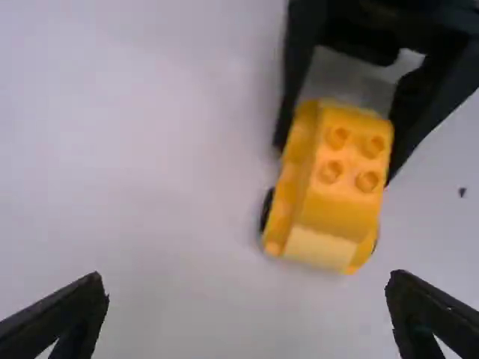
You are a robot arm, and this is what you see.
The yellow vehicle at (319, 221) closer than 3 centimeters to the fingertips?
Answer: Nope
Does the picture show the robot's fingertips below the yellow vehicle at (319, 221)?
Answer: Yep
